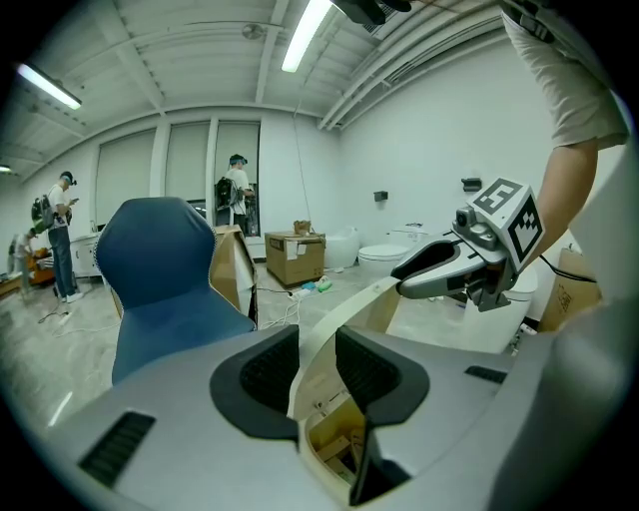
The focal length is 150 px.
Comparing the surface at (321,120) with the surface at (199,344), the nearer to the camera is the surface at (199,344).
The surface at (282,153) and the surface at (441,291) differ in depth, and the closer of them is the surface at (441,291).
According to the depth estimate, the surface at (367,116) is 1.96 meters from the camera.
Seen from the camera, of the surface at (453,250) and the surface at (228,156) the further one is the surface at (228,156).
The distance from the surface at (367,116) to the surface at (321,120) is 0.94 meters.
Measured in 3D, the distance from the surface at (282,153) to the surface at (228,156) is 0.96 meters.
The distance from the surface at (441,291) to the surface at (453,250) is 0.07 meters.
